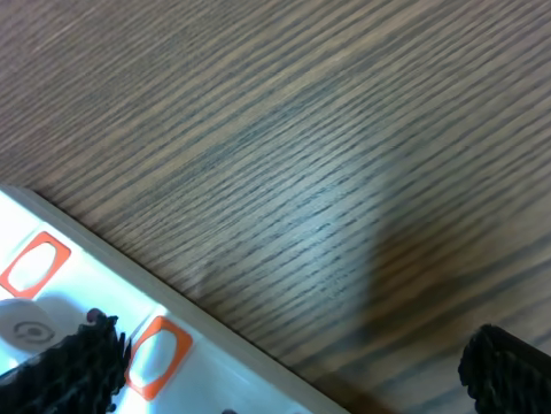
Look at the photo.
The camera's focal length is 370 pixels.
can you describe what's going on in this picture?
it's a close-up of a brown surface with a striped grain, with a white object that has orange markings in the bottom left corner. black, bumpy gripper fingers poke in at the bottom left and the right edge. most of the surface is bare, with a soft shine and a shadow on it.
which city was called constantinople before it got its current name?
that was istanbul, in modern-day turkey.
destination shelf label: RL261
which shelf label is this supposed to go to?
it should go to the shelf labelled RL261.
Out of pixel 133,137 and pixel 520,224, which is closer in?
pixel 520,224
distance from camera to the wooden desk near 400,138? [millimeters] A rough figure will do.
about 137 mm
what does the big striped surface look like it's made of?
wood, or a wood-look finish
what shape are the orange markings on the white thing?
rounded square frames
